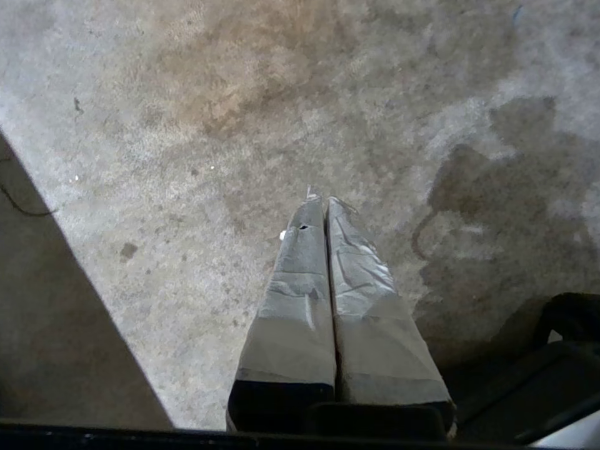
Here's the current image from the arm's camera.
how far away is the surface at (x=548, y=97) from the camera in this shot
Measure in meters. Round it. The camera is 0.47m from the surface at (x=548, y=97).
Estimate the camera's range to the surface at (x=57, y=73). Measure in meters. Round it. About 0.47m from the camera.
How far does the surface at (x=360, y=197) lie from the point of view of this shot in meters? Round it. Maybe 0.50m.
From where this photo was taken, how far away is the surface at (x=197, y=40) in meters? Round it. 0.46m.
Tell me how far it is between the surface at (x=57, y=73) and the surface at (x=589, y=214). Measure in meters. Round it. I'd say 0.66m.
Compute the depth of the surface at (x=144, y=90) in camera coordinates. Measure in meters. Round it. Approximately 0.48m.
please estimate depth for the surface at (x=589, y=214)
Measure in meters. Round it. That's 0.50m.
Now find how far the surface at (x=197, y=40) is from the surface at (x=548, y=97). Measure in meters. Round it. Somewhere around 0.41m.
